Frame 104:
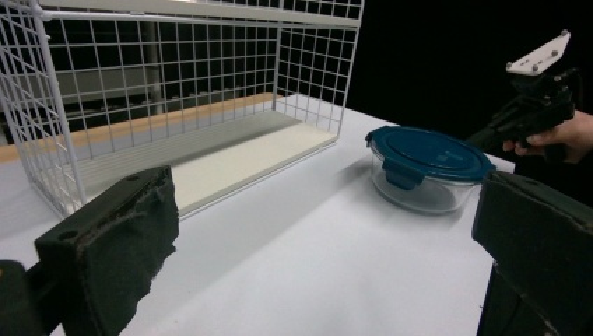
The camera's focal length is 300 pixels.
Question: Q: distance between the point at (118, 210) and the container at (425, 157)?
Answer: 36.9cm

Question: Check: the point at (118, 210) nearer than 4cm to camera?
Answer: no

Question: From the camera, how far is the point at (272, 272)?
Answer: 26.9cm

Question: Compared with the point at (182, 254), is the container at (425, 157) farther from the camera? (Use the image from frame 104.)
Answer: yes

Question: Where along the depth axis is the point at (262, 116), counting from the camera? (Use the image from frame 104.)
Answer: 57.0cm

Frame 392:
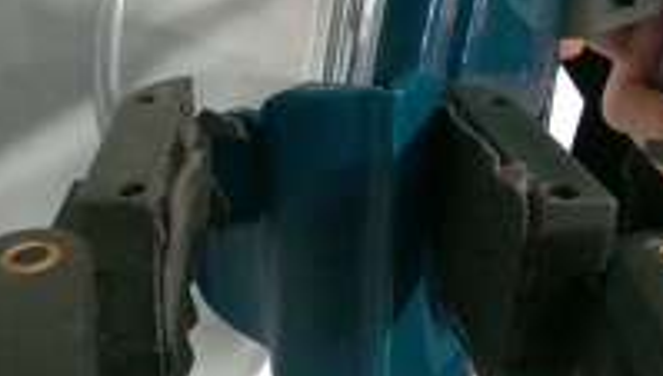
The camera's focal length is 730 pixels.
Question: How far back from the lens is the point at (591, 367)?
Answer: 7.8cm

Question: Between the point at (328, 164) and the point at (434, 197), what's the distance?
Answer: 1.7cm

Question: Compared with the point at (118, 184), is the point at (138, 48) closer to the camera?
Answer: no

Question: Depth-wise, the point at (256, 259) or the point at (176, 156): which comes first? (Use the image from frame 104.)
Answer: the point at (256, 259)

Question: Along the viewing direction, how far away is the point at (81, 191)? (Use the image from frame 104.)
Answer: 23.3cm

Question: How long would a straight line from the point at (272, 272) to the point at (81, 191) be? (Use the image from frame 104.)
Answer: 16.6cm

